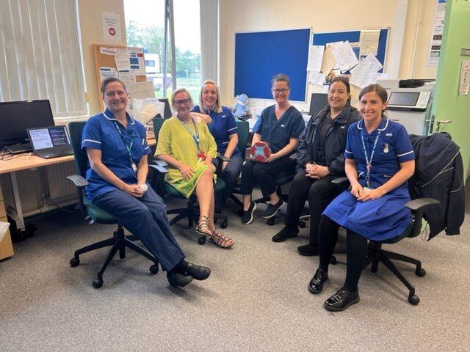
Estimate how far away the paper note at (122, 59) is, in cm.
340.0
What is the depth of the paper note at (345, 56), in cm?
379.5
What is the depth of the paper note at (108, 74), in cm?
332.2
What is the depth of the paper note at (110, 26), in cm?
328.9
